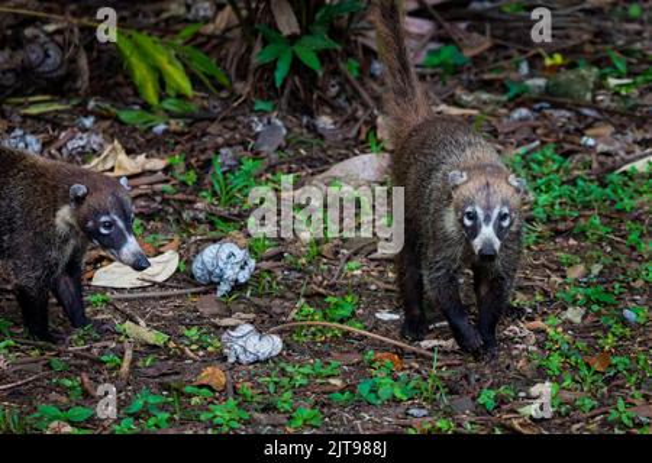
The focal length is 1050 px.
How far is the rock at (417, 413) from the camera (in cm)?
502.3
